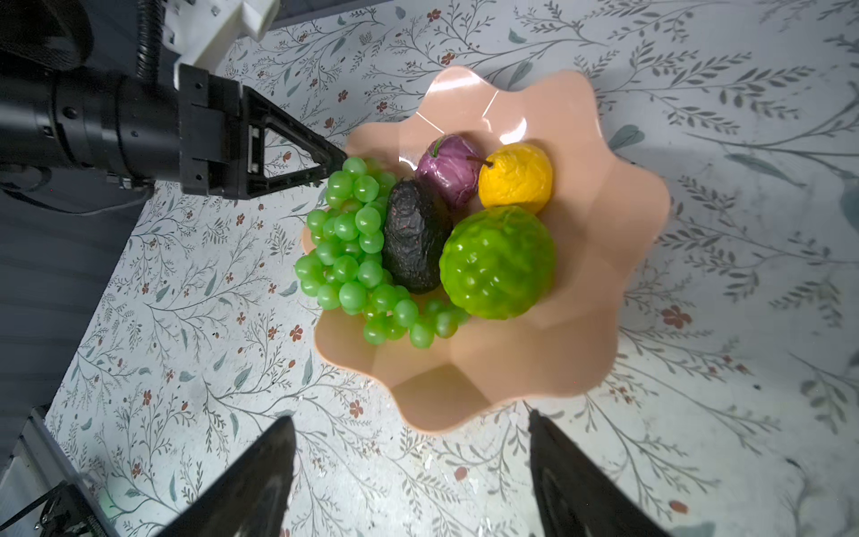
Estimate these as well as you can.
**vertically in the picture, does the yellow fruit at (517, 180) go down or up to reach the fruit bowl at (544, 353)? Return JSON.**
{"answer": "down"}

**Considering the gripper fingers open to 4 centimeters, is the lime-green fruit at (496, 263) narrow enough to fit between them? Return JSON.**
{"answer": false}

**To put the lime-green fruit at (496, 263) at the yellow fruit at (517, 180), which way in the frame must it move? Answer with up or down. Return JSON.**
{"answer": "up"}

